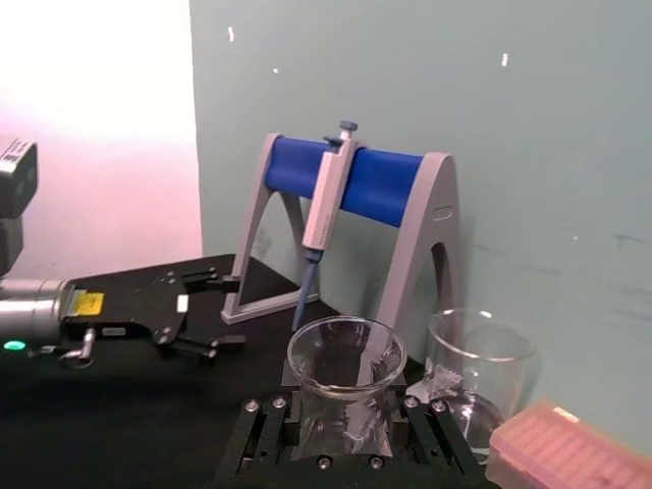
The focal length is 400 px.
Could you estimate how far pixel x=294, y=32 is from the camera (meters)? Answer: Approx. 0.625 m.
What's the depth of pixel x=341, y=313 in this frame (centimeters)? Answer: Approx. 63.7 cm.
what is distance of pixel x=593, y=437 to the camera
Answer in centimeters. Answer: Approx. 33.2 cm.
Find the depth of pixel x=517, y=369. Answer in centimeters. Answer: Approx. 33.1 cm.
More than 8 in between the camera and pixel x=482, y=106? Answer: Yes.
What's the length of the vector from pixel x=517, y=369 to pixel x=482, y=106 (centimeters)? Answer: Approx. 25.1 cm.
